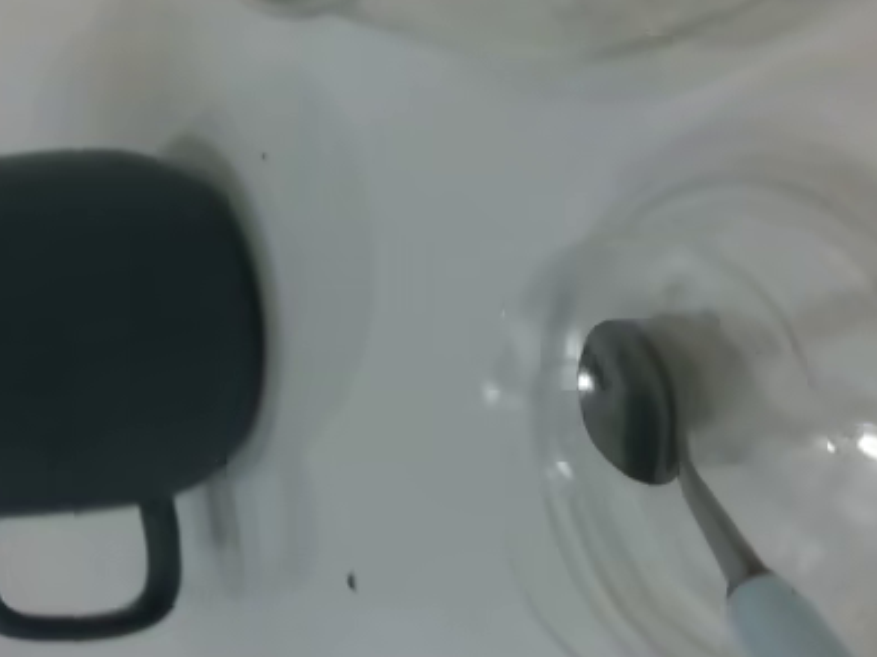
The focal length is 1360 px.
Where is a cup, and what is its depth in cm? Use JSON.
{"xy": [50, 312], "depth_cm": 30.3}
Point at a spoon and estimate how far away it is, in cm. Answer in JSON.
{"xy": [626, 398], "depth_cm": 22.1}
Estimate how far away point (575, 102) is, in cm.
23.6
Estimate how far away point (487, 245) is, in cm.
26.1
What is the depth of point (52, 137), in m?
0.432
